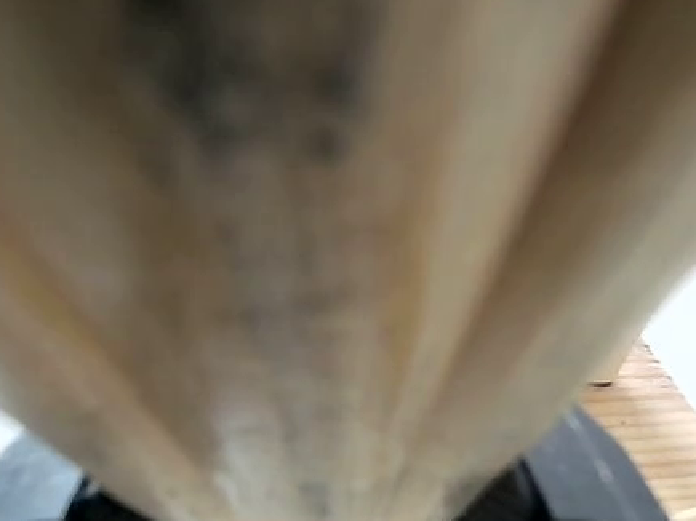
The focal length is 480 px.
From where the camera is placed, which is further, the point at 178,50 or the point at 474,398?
the point at 474,398

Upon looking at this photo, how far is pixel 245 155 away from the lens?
37mm

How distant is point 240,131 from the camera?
0.037m

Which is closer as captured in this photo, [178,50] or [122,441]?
[178,50]

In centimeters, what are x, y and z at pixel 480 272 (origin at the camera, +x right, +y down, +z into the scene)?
(1.2, 0.1, 4.5)

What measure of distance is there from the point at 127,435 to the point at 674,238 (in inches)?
2.34

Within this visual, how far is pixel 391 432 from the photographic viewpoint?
0.189ft

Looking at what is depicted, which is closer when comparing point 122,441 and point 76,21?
point 76,21

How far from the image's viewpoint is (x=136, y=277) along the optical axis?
42mm

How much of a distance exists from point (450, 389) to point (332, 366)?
0.014 metres

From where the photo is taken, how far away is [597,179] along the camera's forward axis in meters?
0.041

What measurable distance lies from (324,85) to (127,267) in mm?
23

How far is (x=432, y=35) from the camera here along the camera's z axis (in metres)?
0.035

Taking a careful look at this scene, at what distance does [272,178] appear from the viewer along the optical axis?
38mm

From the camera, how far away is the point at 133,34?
0.109 ft

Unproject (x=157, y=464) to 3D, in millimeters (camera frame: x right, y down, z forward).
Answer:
(-24, 25, 58)

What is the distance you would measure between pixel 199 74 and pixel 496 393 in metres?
0.045

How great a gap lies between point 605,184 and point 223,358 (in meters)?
0.038

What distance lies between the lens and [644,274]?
0.154ft

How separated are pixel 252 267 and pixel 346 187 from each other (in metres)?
0.011

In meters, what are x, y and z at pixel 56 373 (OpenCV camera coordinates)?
(-0.029, 0.011, 0.046)
